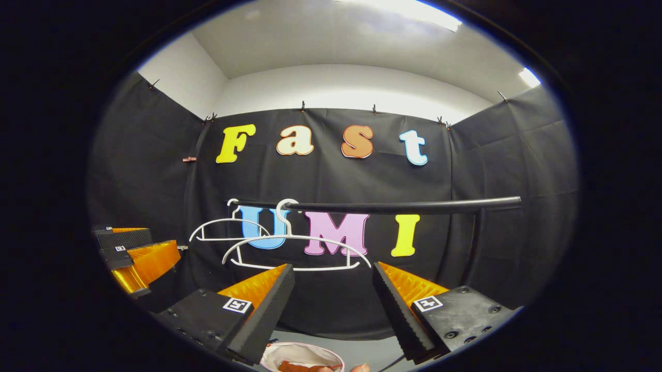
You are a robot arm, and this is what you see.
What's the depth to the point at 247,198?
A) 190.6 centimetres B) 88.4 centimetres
B
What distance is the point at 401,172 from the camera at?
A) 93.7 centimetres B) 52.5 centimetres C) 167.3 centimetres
A
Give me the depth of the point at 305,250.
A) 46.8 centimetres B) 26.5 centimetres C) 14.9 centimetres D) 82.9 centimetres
D
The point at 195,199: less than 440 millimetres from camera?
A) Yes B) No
B
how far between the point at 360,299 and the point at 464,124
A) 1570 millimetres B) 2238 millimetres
A
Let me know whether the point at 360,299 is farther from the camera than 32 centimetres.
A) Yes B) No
A
